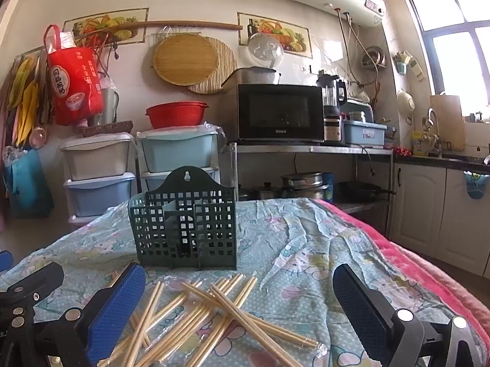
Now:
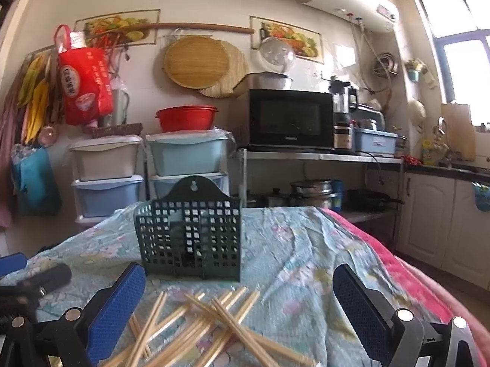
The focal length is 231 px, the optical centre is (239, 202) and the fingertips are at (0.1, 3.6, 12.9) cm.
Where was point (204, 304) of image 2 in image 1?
[202, 292]
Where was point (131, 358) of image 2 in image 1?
[130, 348]
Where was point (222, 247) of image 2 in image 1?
[217, 236]
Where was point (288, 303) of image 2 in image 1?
[286, 288]
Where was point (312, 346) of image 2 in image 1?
[314, 328]
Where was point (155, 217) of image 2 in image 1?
[149, 208]
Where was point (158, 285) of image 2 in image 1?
[154, 276]
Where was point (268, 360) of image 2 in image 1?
[271, 343]
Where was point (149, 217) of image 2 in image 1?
[144, 208]
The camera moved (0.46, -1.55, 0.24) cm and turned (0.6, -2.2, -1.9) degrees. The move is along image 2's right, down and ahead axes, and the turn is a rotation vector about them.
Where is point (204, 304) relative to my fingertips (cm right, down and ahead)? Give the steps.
Match in image 1: (202, 292)
Lens distortion: too large to triangulate
Depth by eye ≈ 28.1 cm
Right of the camera ≈ -4.6 cm
Down from the camera ≈ 13.5 cm
Offset = (right, down, depth) − fingertips = (-4.6, 13.5, 28.1) − (0.1, 3.6, 12.9) = (-4.7, 9.9, 15.2) cm
Between the fingers? no
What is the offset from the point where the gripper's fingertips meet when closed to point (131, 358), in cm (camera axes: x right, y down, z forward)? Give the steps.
Match in image 1: (130, 348)
Lens distortion: too large to triangulate
Depth by eye ≈ 17.3 cm
Right of the camera ≈ -10.8 cm
Down from the camera ≈ 15.7 cm
Offset = (right, down, depth) − fingertips = (-10.8, 15.7, 17.3) − (0.1, 3.6, 12.9) = (-10.9, 12.1, 4.4) cm
Between the fingers? no
